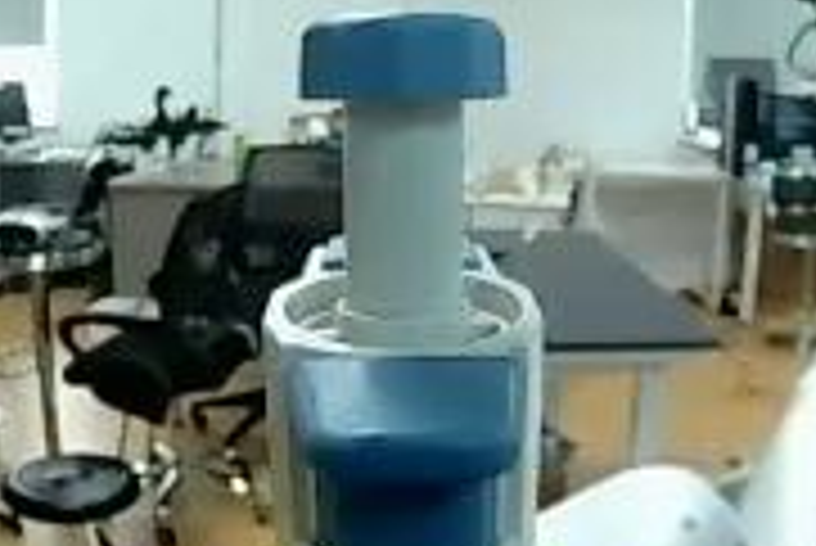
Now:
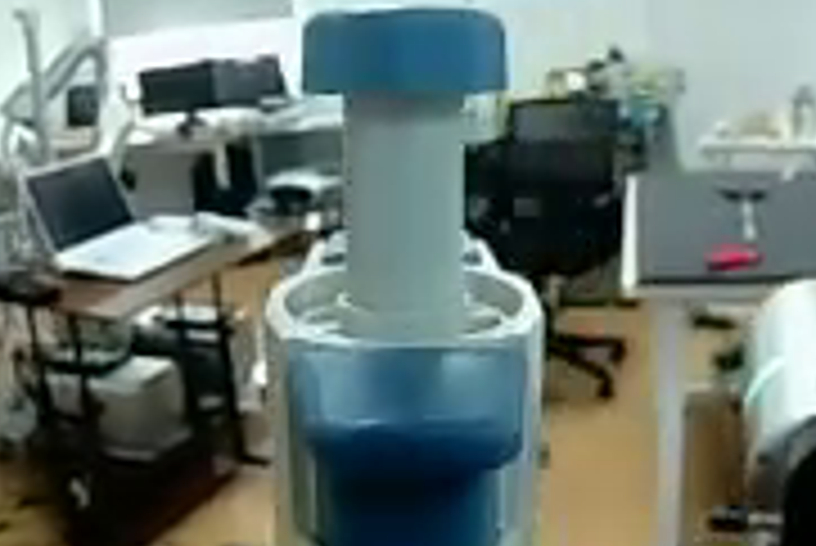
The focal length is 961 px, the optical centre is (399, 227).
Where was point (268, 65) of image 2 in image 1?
[13, 93]
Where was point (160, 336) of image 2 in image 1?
out of view
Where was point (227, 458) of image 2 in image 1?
out of view
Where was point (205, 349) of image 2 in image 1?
out of view
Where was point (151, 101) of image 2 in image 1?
out of view
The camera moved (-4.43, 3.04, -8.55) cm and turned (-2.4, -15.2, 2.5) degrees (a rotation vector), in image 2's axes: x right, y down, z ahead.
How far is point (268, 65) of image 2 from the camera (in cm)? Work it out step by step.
Same point in image 1: (13, 93)
Lens distortion: too large to triangulate
Depth by eye ~ 583.2 cm
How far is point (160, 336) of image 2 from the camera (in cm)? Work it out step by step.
Same point in image 1: out of view, so can't triangulate
Depth by eye ~ 308.9 cm
